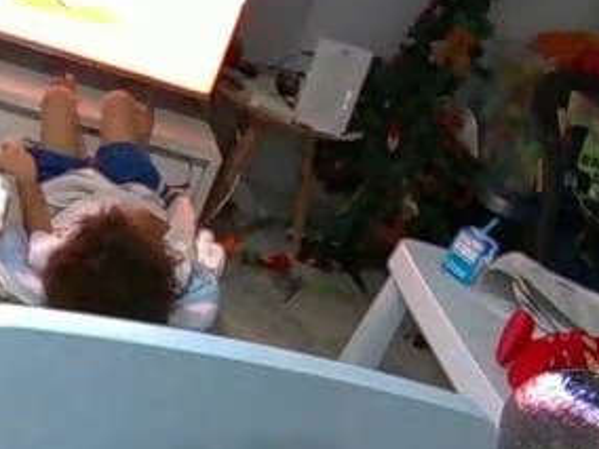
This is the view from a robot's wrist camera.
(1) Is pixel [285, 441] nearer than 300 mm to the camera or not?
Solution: No
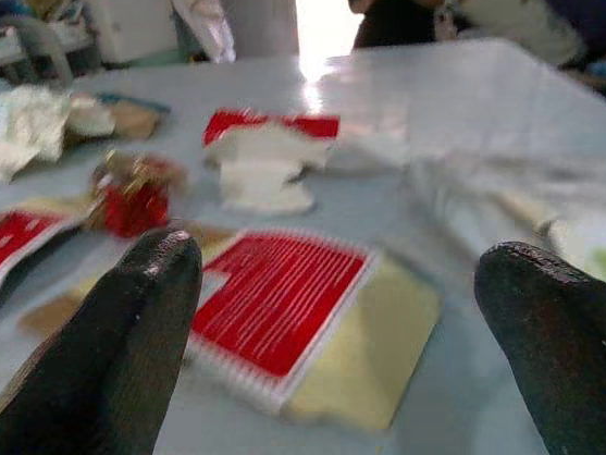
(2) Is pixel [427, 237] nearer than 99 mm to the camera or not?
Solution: No
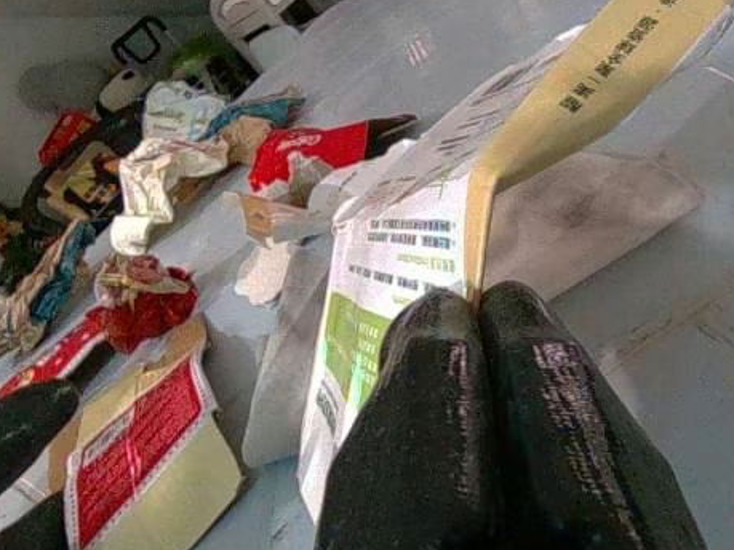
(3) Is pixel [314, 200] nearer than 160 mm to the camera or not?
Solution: No
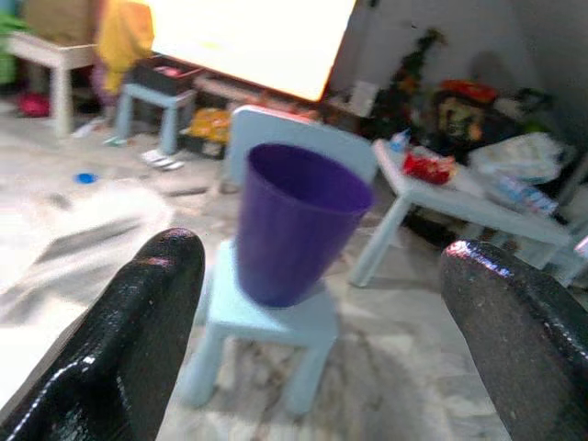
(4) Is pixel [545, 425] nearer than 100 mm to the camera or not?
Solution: Yes
